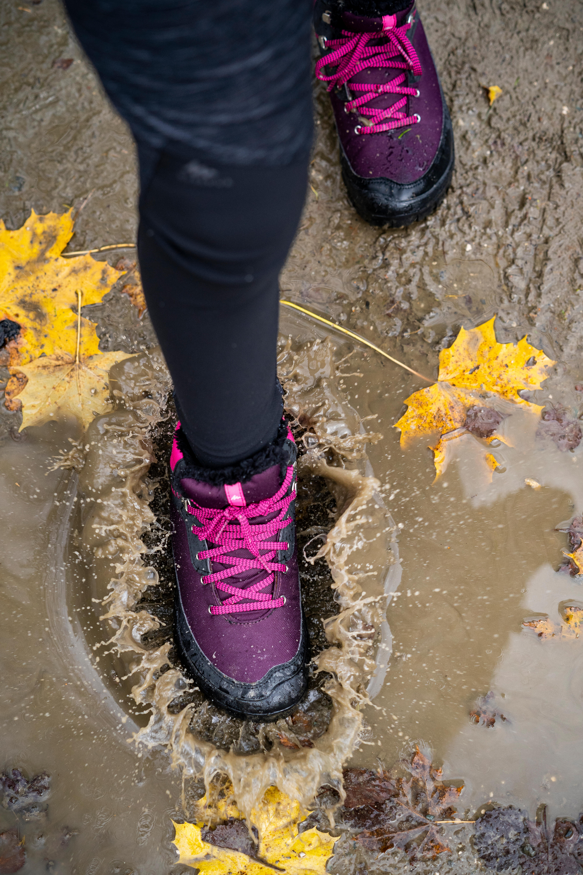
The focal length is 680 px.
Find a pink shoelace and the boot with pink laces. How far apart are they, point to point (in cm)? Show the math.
Pink shoelace: pixel (248, 539), depth ≈ 58.7 cm
Boot with pink laces: pixel (240, 578), depth ≈ 61.4 cm
Offset across the image ≈ 4.0 cm
Depth offset = 61.4 − 58.7 = 2.7 cm
Straight-line distance = √(offset across the image² + depth offset²) = √(4.0² + 2.7²) = 4.8 cm
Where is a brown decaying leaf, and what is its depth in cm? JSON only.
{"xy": [471, 387], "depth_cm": 71.7}
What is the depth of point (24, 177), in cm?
77.6
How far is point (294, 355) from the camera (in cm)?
73.1
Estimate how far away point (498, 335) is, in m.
0.734
